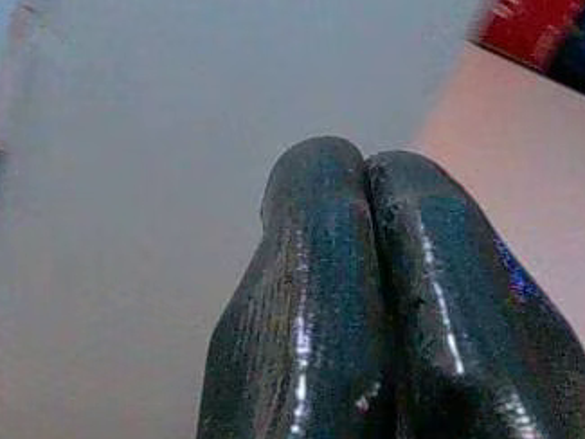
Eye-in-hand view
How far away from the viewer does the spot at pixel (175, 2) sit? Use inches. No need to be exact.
Approx. 6 inches
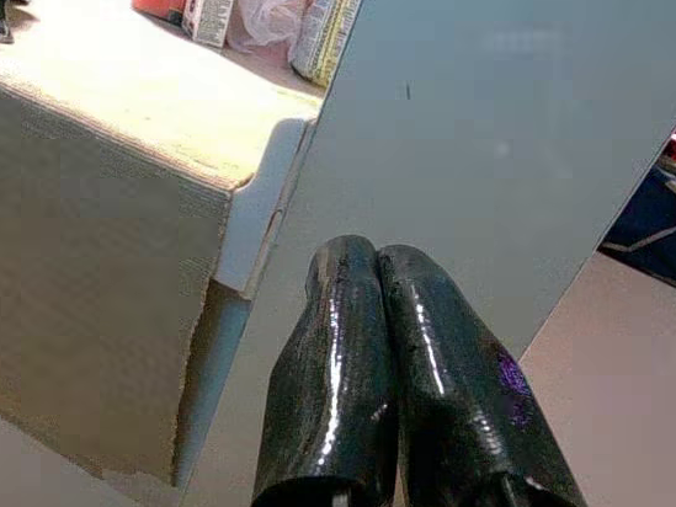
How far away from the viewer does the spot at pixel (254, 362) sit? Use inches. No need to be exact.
Approx. 8 inches
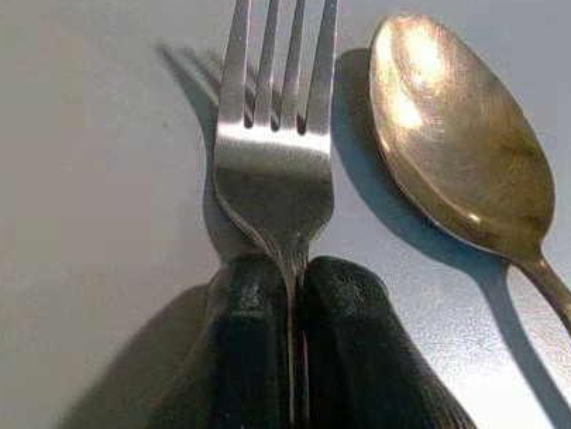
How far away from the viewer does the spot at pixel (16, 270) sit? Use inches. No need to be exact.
Approx. 4 inches
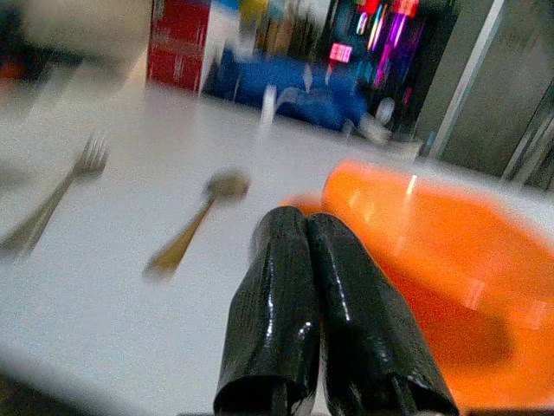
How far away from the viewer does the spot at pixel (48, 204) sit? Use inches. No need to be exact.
Approx. 11 inches
